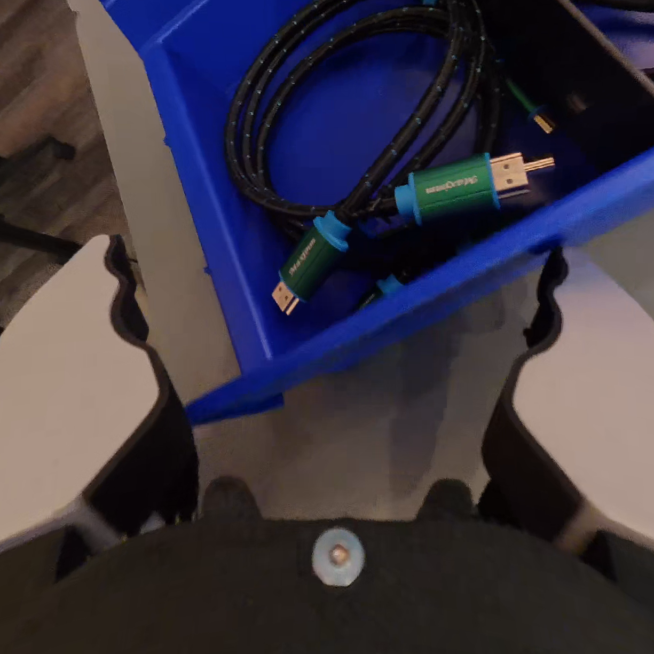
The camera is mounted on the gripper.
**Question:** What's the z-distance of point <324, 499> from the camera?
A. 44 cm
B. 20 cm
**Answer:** B. 20 cm

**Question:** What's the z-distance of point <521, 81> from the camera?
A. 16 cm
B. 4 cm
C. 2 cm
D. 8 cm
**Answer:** A. 16 cm

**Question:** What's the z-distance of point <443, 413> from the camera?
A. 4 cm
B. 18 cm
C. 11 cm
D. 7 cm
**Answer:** B. 18 cm

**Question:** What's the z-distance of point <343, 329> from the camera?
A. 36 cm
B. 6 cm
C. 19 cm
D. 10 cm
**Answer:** D. 10 cm

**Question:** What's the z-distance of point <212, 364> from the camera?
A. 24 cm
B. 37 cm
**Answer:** A. 24 cm

